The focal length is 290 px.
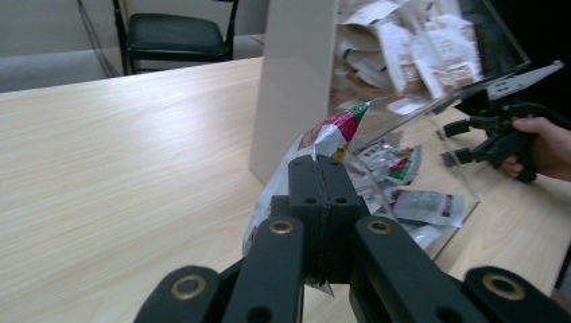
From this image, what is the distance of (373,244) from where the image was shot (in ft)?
0.21

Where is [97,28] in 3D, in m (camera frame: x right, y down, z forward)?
(-0.900, -0.636, 1.386)

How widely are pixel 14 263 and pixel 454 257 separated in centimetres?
42.0

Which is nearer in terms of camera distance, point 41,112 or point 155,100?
point 41,112

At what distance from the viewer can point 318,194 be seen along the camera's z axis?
85 millimetres

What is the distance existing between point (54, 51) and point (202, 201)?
5.160 ft

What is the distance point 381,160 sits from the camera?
0.30 m

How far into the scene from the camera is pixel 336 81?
0.755 ft

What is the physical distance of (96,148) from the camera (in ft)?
1.12

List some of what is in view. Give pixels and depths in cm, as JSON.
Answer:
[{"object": "bin", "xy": [296, 86], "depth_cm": 25.1}]

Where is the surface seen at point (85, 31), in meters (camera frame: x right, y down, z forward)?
(-0.953, -0.620, 1.379)

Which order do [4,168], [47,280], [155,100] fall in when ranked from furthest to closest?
[155,100], [4,168], [47,280]

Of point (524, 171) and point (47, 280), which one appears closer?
point (47, 280)

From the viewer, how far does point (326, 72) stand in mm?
220

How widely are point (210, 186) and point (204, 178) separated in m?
0.01

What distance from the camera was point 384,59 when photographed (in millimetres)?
203

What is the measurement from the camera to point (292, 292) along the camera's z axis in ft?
0.17

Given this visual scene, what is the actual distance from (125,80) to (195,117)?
0.462 feet
